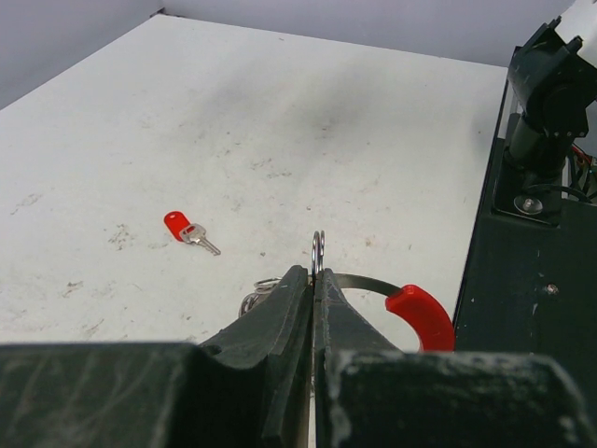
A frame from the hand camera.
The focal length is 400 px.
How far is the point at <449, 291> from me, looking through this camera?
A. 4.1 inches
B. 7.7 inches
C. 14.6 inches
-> C
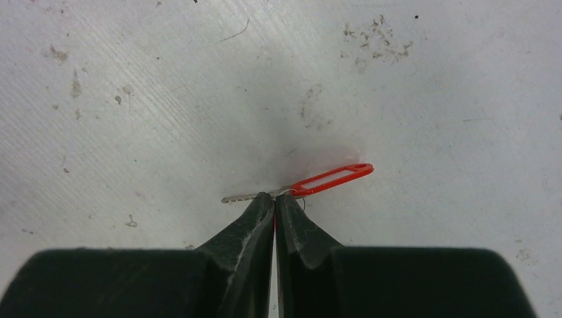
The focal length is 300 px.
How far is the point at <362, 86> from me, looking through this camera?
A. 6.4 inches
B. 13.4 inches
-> A
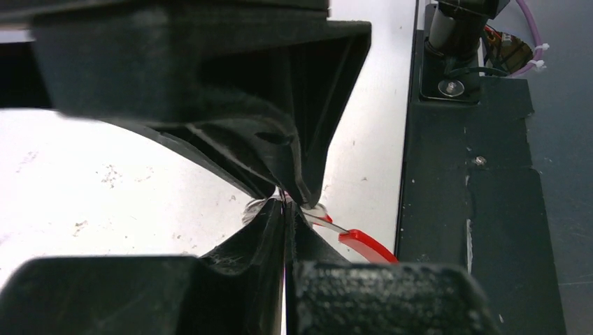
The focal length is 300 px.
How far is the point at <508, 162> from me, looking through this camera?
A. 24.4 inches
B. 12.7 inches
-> B
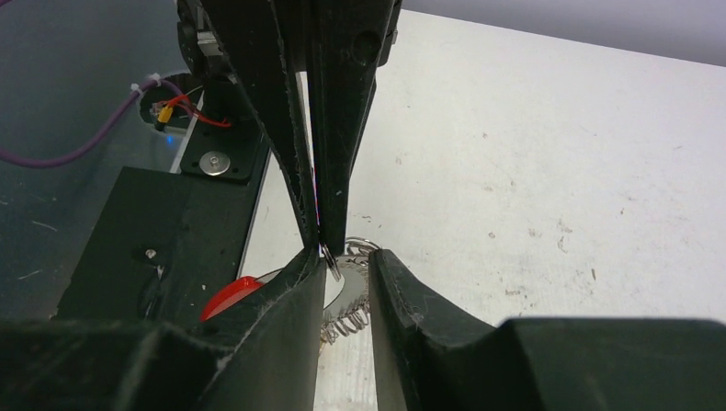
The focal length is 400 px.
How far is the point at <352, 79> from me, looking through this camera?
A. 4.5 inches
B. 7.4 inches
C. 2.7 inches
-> A
